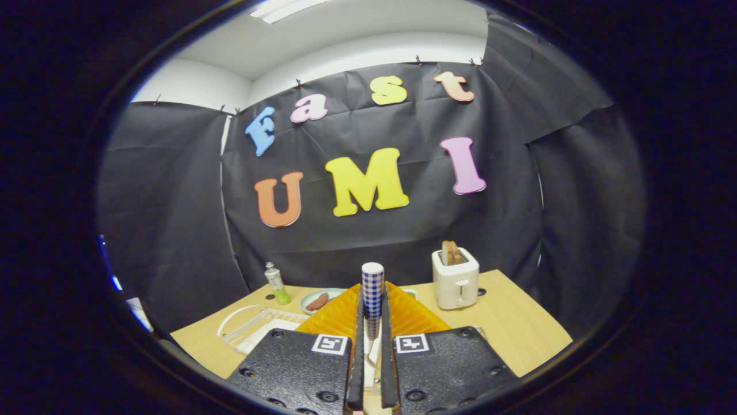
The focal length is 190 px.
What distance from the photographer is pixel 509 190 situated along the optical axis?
0.72 meters

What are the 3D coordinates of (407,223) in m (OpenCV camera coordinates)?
(0.146, 0.056, 0.802)

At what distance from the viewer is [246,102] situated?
941mm

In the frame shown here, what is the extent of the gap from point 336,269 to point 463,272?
1.966 ft

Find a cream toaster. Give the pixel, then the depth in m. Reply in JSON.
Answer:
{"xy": [455, 278], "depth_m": 0.451}

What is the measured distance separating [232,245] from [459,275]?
1.20 meters

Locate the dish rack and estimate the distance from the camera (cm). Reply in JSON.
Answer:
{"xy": [254, 325], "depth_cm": 38.9}

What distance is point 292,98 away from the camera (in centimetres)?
87.1

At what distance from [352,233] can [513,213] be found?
0.80 m

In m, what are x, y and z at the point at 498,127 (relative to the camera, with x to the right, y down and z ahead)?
(0.652, -0.510, 0.704)

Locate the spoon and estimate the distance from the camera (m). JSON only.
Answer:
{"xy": [372, 293], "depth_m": 0.103}

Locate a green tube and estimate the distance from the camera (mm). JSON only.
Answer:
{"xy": [276, 283], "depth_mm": 599}

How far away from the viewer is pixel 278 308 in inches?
22.10

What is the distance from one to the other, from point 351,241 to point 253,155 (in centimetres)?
84.3

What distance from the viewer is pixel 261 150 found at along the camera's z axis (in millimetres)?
893

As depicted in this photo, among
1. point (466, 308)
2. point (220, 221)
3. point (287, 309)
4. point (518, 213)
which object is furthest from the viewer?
point (220, 221)

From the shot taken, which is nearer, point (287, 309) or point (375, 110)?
point (287, 309)

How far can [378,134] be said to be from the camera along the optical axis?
2.672 ft

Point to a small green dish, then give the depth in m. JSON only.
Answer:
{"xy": [314, 297], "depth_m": 0.672}

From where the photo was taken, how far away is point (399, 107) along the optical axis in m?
0.79

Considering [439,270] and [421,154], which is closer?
[439,270]

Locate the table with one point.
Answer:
(512,322)

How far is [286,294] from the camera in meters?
0.62
